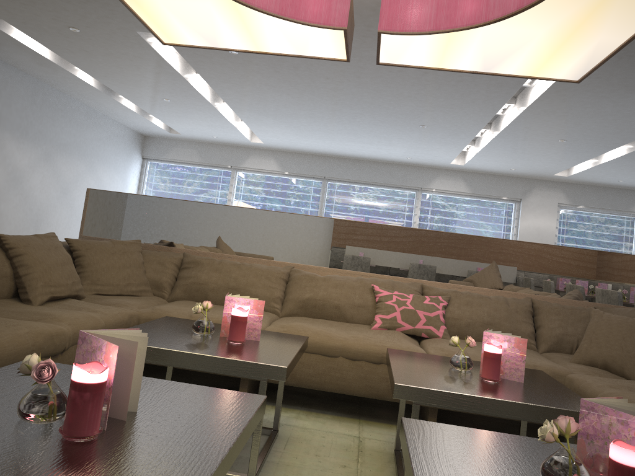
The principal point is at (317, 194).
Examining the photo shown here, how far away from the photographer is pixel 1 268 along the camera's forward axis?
2.43 m

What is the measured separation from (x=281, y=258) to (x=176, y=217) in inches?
29.8

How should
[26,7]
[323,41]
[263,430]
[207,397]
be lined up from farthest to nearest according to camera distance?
[26,7], [323,41], [263,430], [207,397]

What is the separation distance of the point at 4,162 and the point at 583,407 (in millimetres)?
7096

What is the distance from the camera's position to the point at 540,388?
1948 millimetres

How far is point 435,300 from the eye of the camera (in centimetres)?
310

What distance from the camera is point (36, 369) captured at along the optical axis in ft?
3.37

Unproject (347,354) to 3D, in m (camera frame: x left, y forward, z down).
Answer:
(-0.14, 2.63, 0.76)

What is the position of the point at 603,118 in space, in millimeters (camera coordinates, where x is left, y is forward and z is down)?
(-2966, 5694, -792)

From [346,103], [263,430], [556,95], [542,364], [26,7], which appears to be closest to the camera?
[263,430]

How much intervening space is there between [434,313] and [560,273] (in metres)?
0.95

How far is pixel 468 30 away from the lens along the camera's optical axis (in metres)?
2.58

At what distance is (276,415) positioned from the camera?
231 cm

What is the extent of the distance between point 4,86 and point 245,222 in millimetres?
4595

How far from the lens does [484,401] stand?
171 centimetres

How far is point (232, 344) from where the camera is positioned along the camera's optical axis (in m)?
2.02

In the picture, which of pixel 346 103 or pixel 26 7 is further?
pixel 346 103

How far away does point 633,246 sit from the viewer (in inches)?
381

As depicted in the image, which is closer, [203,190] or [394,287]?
[394,287]

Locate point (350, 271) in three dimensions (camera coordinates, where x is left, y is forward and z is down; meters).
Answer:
(-0.21, 3.51, 0.49)

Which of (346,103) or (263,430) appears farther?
(346,103)

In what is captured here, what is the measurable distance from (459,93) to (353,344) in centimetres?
355

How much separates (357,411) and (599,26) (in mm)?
2146
